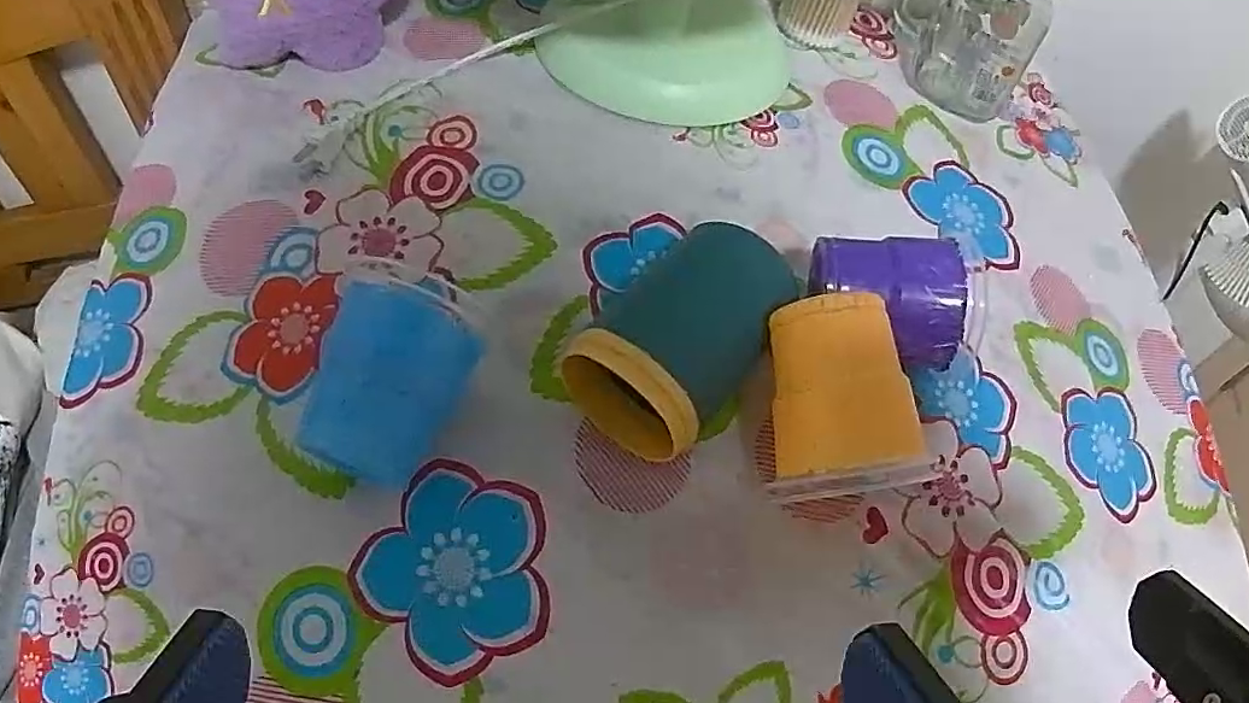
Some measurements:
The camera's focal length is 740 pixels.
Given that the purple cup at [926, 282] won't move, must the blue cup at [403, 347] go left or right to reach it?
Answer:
Right.
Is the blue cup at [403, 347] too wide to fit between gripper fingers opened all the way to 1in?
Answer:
Yes.
